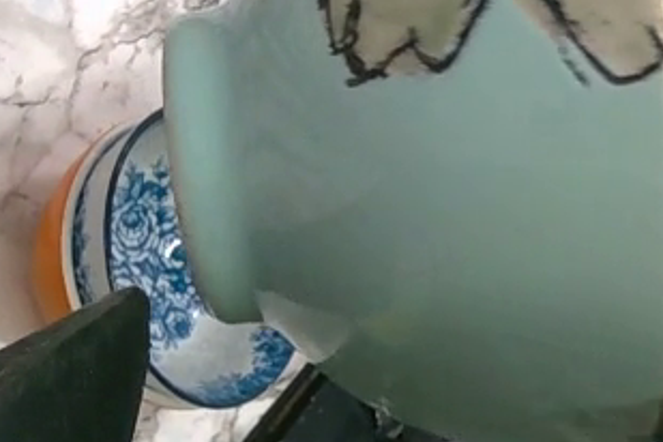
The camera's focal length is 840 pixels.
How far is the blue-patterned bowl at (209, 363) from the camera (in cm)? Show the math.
Actual size ~ 9.8 cm
Opposite edges: (111, 170), (242, 402)
Size in the image = sqrt((242 - 111)**2 + (402 - 170)**2) = 266 px
Depth = focal length * actual size / size in the image = 840 * 9.8 / 266 = 30.9 cm
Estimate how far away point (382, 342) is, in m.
0.118
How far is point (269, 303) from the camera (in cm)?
13.1
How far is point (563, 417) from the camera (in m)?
0.114
